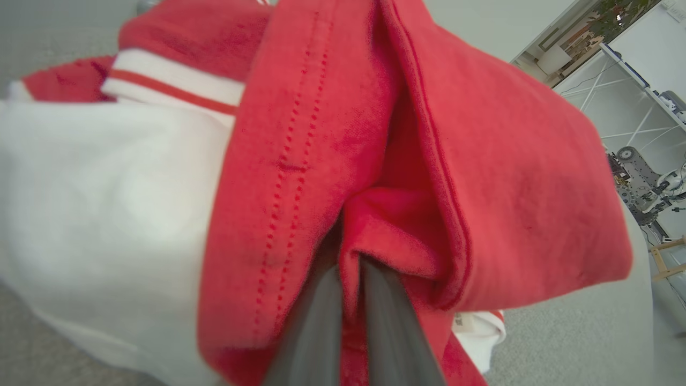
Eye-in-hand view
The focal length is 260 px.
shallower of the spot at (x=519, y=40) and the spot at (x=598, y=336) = spot at (x=598, y=336)
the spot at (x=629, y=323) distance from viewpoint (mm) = 239
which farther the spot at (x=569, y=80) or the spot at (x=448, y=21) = spot at (x=569, y=80)
